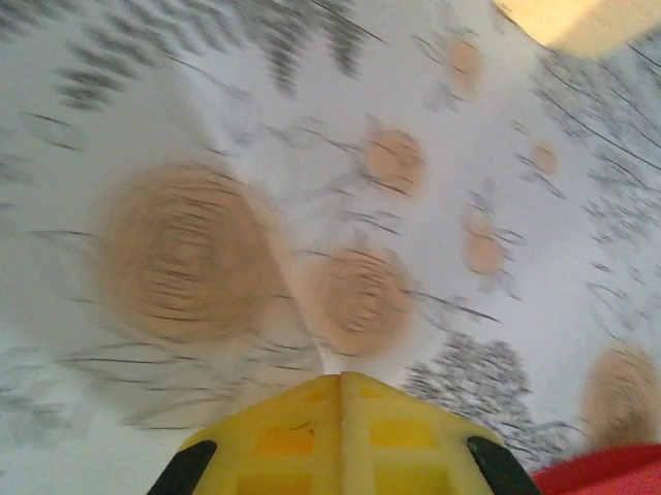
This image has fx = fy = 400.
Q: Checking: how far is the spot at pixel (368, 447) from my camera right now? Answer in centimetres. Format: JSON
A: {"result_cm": 6}
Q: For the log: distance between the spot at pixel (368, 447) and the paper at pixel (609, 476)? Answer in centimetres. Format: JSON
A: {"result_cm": 11}
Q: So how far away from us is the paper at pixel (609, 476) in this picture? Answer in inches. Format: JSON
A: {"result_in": 5}
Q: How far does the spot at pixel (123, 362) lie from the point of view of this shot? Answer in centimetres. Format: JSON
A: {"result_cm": 8}
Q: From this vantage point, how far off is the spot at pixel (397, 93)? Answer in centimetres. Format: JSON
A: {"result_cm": 11}
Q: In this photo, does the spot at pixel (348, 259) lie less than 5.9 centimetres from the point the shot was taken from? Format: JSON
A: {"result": false}
